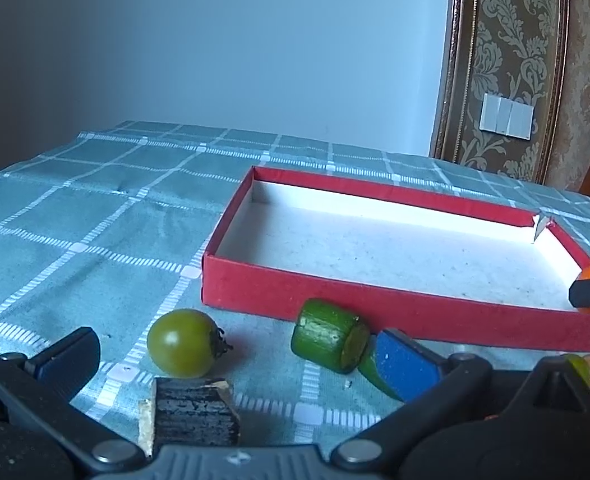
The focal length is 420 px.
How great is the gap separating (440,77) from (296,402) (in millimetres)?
864

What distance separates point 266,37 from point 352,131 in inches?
11.33

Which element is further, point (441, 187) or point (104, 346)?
point (441, 187)

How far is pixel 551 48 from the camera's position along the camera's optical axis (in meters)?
0.862

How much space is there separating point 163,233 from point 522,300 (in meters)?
0.294

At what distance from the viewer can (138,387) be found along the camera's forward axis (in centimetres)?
17.5

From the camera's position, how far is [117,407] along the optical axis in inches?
6.36

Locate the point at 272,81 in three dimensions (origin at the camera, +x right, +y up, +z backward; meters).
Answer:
(-0.043, 0.343, -0.864)

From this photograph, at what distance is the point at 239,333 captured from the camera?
224mm

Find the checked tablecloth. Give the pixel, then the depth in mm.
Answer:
[26, 245], 267 mm

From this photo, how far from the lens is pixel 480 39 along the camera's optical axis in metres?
0.822

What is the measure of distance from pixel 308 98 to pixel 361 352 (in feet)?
2.544

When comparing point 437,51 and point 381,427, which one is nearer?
point 381,427

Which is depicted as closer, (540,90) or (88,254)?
(88,254)

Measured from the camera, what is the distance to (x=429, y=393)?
83 mm

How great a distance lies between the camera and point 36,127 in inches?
31.43

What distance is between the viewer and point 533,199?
23.53 inches

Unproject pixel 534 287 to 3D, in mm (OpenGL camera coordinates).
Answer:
(210, -41, -321)
